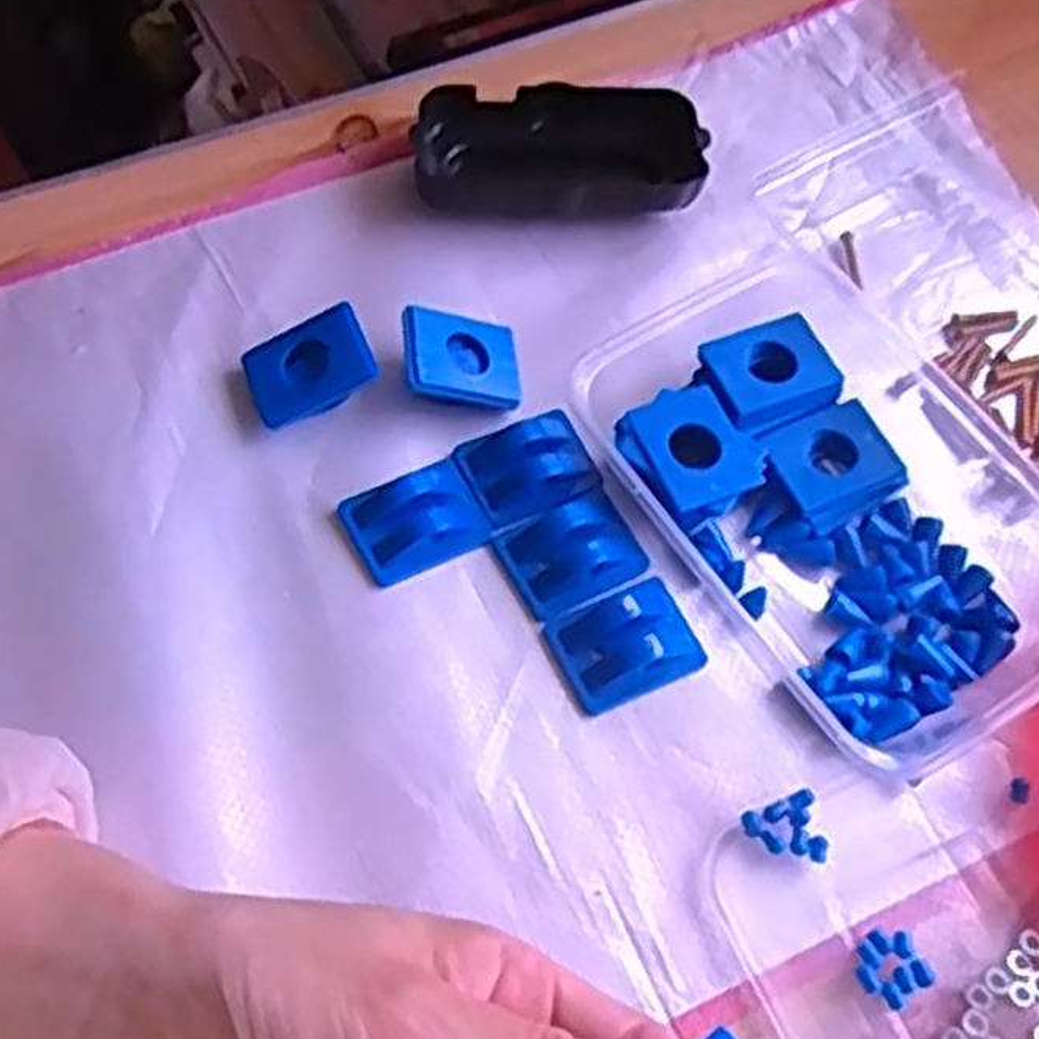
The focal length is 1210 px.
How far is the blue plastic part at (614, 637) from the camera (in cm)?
38.7
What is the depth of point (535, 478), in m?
0.406
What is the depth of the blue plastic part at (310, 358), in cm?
42.4
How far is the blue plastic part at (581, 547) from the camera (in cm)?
39.8
